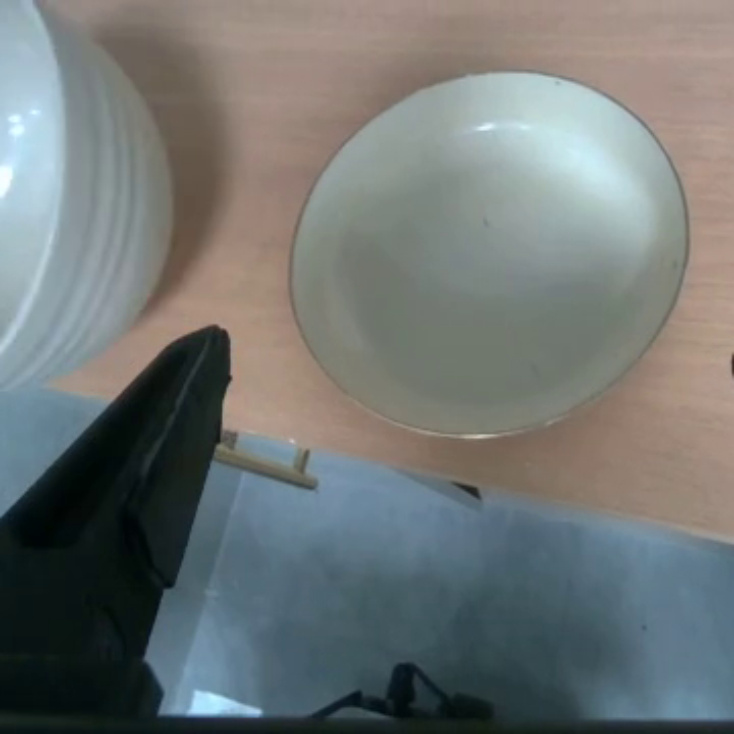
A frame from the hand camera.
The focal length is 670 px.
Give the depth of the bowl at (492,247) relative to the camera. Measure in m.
0.287 metres.
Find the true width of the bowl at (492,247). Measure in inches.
6.1 inches.
